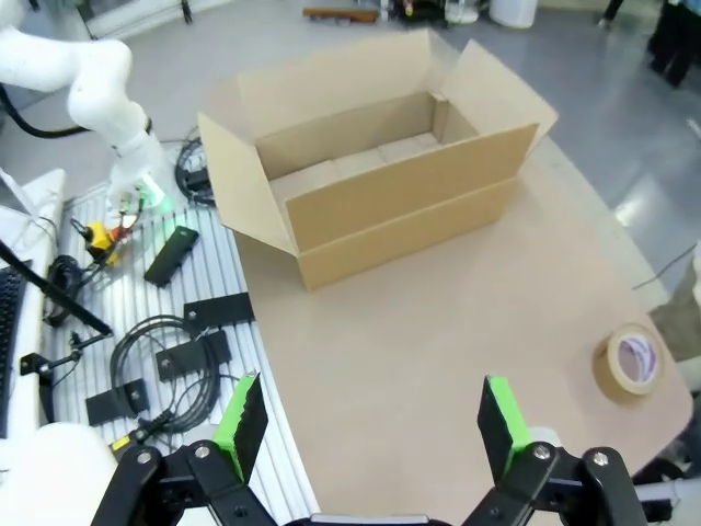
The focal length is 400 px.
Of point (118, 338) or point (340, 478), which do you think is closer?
point (340, 478)

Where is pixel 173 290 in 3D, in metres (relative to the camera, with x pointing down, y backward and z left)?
(0.040, -0.783, 0.376)

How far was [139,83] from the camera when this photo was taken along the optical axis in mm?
2490

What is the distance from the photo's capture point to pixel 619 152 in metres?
1.947

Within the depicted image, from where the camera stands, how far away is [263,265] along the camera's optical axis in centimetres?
62.8

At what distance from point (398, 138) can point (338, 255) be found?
336 millimetres

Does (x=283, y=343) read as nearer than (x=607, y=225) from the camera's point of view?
Yes

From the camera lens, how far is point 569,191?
1.789m

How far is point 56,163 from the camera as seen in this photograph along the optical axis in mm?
2143

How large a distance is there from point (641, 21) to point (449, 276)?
5.264 meters

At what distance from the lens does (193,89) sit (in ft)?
7.714

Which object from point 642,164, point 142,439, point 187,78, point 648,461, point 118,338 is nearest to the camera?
point 648,461

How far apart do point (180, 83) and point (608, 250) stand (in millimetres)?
2839

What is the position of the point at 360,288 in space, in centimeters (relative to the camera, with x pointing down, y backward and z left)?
(2.6, -60.0, -1.4)

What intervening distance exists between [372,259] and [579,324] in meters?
0.343

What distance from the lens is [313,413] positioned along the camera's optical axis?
508 mm

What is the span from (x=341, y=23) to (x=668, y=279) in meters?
2.917

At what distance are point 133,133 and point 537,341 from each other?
0.875m

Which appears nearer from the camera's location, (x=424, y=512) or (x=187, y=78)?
(x=424, y=512)

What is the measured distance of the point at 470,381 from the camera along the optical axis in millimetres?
518

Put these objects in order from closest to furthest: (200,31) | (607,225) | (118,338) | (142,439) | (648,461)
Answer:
1. (648,461)
2. (142,439)
3. (118,338)
4. (607,225)
5. (200,31)

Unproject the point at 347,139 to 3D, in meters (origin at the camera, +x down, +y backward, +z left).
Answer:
(-0.245, -0.709, 0.007)

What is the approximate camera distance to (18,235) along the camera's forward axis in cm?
82.1
